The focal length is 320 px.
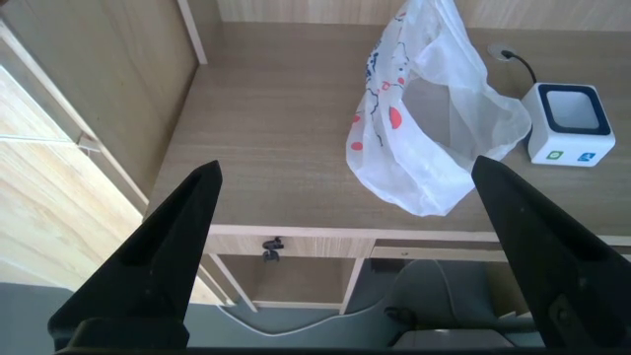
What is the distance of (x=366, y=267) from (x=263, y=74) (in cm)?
76.4

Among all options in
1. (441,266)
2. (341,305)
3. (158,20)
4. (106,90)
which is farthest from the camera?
(441,266)

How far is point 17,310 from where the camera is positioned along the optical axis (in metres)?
1.08

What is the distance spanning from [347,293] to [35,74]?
72.3 centimetres

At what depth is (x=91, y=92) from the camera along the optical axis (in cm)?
35.7

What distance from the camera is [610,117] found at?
21.29 inches

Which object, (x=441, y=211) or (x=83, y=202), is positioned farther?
(x=83, y=202)

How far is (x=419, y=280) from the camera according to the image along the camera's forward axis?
1.09 m

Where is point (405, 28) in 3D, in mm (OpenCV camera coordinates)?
(127, -214, 438)

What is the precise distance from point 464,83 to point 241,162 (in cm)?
38.1

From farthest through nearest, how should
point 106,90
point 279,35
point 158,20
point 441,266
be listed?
point 441,266 → point 279,35 → point 158,20 → point 106,90

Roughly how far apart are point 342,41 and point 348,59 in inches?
2.21

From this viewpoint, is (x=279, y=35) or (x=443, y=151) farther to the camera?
(x=279, y=35)

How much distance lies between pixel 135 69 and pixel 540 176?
23.11 inches

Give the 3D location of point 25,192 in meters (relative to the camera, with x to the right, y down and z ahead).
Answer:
(-0.404, 0.008, 0.463)

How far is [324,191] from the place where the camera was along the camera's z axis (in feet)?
1.49

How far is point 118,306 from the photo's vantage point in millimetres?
70

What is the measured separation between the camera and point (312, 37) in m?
0.65

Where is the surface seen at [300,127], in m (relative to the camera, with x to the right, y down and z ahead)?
(-0.018, -0.092, 0.517)

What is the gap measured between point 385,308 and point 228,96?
0.82m

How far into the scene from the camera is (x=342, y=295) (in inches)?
36.58

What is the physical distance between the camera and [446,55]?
539mm
